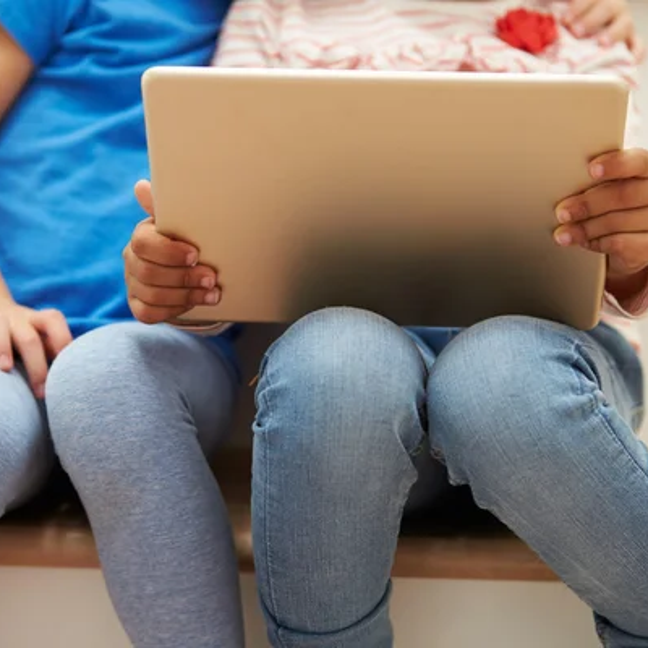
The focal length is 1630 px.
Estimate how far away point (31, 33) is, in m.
1.124
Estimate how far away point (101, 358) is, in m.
0.949
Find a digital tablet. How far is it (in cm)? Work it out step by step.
Pixel: (381, 188)
Opposite edges: (153, 174), (580, 188)
Apparent size = sqrt((580 - 153)**2 + (188 - 174)**2) = 427 px
True size ~ 22.5 cm
Depth = focal length * true size / apparent size = 1630 * 22.5 / 427 = 85.9 cm
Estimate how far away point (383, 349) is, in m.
0.881
